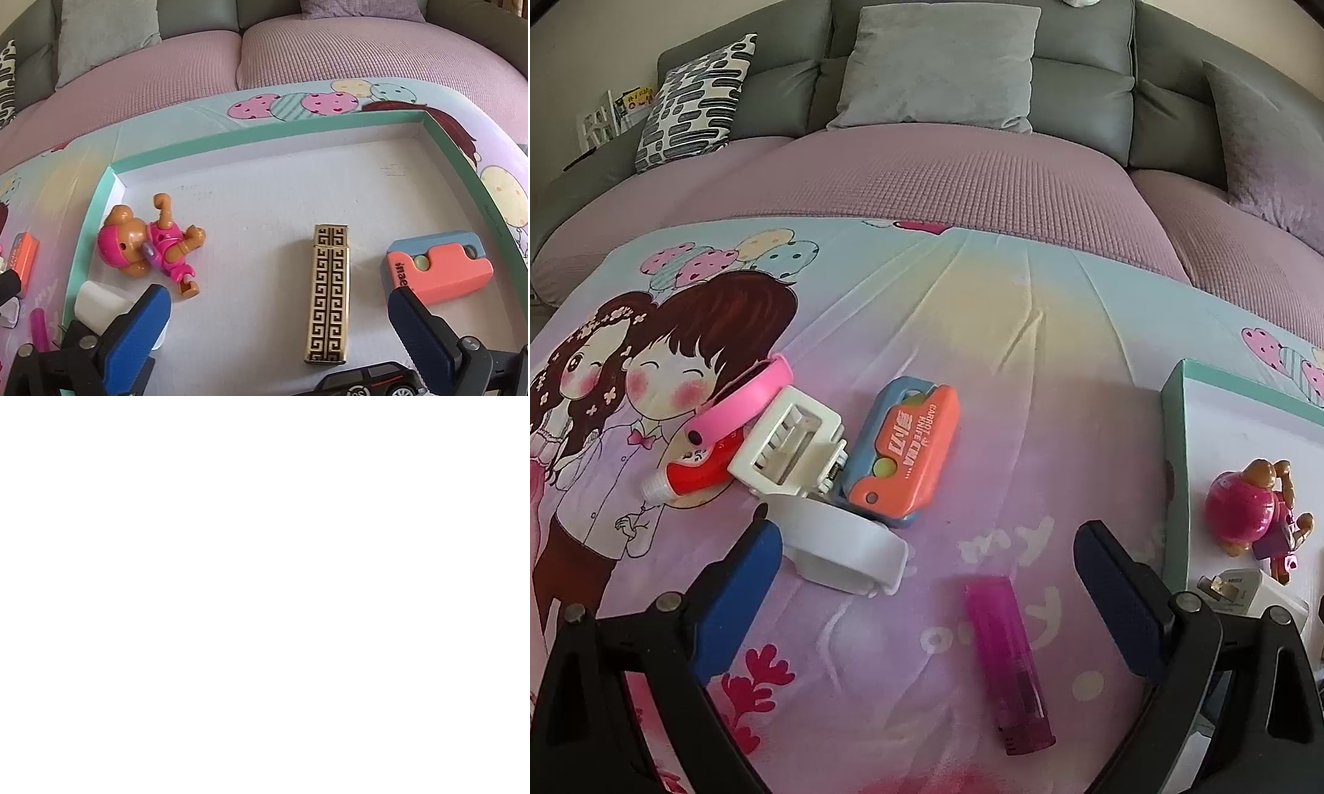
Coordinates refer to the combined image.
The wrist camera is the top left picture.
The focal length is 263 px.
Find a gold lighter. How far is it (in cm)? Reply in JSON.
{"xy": [327, 292], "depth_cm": 13.0}
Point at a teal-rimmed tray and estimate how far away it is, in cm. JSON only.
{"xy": [272, 129], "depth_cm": 20.1}
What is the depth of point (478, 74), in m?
0.368
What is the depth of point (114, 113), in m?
0.360
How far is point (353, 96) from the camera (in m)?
0.273
